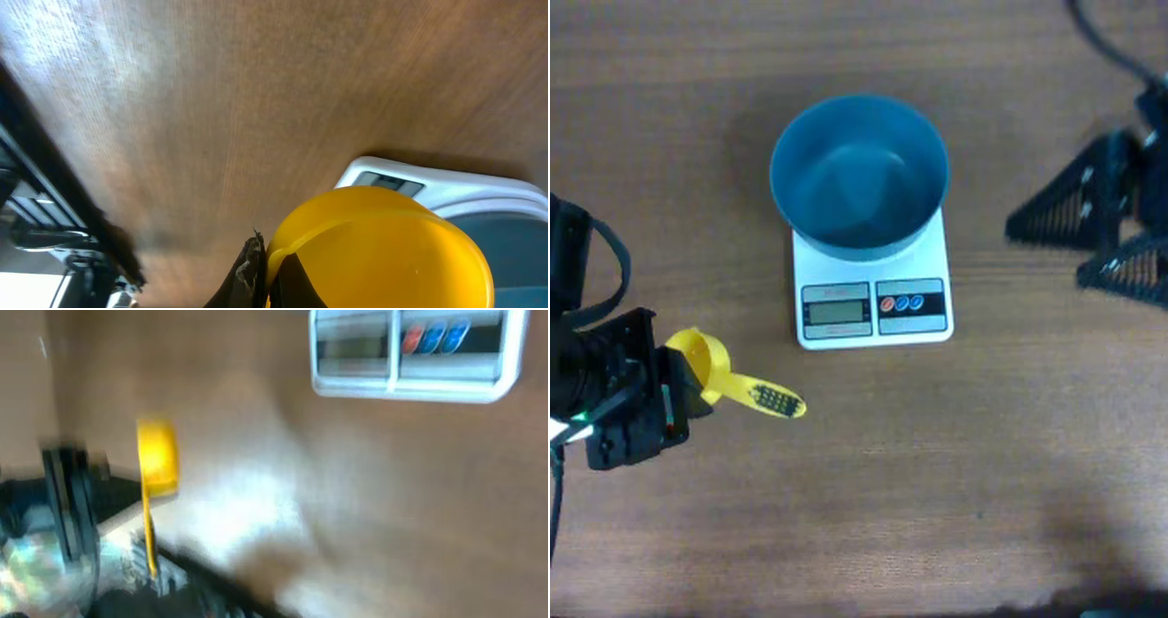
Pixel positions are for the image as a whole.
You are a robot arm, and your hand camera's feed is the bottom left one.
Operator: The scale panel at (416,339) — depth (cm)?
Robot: Approx. 30.4cm.
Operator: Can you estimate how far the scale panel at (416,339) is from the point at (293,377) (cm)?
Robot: Approx. 13.5cm.
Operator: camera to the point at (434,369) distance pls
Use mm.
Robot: Approx. 301mm.
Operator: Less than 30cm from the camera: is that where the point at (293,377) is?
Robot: No.
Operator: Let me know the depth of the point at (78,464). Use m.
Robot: Approx. 0.347m.
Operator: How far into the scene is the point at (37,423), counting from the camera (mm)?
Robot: Approx. 875mm.
